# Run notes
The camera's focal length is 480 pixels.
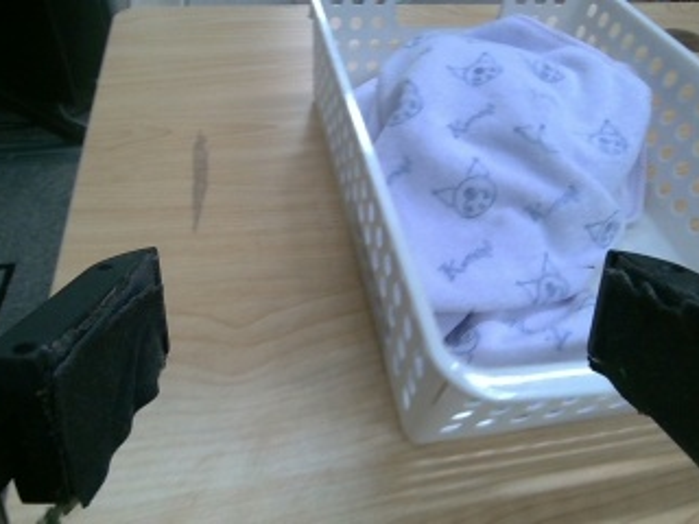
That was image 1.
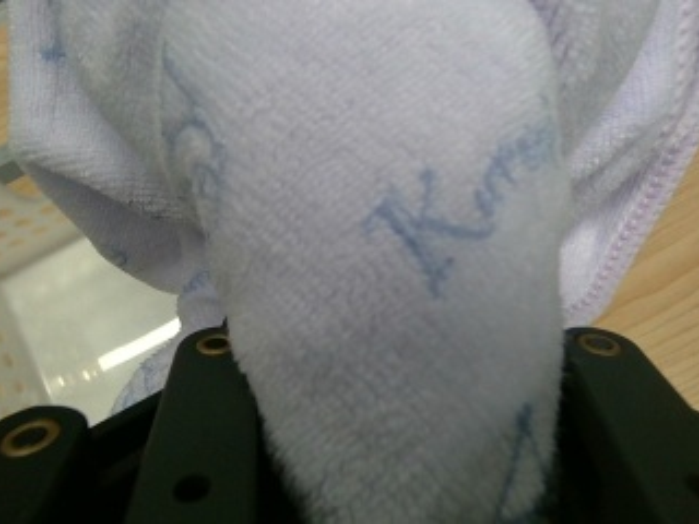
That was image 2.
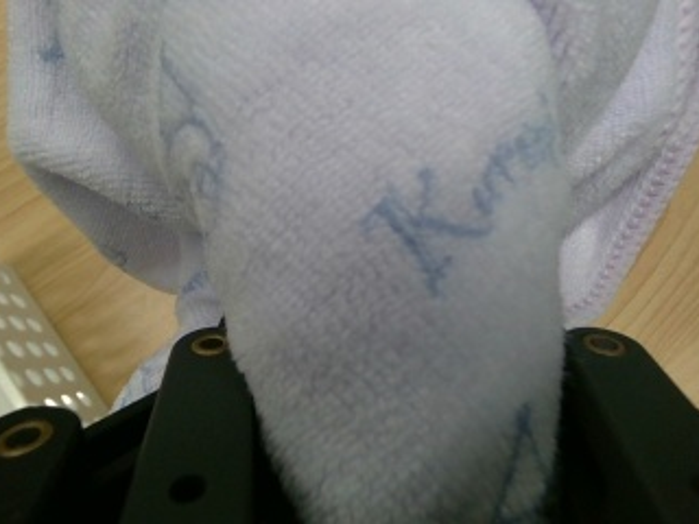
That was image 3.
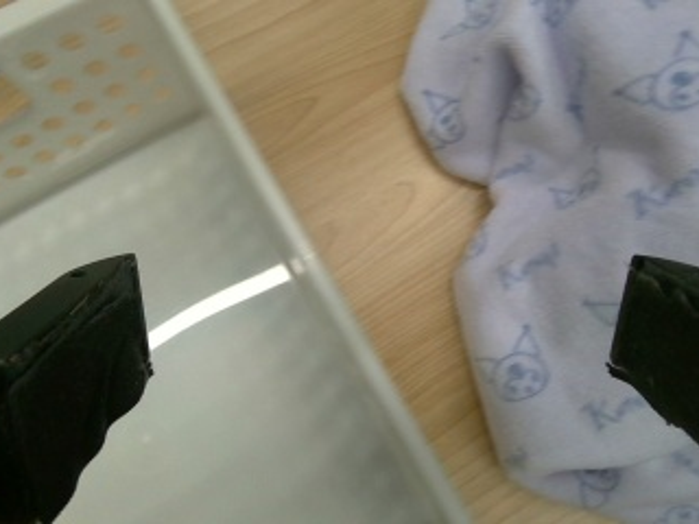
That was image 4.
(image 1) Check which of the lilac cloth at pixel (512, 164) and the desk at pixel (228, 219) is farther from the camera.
My answer is the desk.
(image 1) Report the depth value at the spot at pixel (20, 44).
I'd say 1.075 m.
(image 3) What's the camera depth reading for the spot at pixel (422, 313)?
The spot at pixel (422, 313) sits about 0.061 m away.
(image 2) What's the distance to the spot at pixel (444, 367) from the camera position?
The depth is 0.063 m.
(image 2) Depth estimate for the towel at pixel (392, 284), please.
Roughly 0.063 m.
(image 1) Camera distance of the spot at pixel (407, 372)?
Around 0.186 m.
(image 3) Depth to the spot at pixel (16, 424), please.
The camera is 0.064 m from the spot at pixel (16, 424).
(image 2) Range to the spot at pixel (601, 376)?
0.072 m, roughly.
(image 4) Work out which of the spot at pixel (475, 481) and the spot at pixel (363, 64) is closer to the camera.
The nearer one is the spot at pixel (475, 481).
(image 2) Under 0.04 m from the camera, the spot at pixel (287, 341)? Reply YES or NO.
NO
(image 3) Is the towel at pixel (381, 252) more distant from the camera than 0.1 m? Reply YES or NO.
NO
